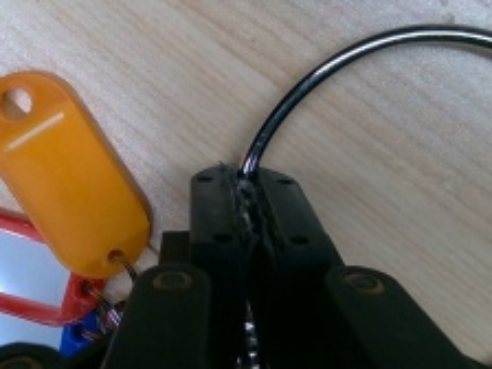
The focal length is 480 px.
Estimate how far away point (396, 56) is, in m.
0.099
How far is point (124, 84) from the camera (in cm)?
10.1
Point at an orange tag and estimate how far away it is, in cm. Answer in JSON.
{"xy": [56, 161], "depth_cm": 10.0}
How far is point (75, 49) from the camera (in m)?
0.100
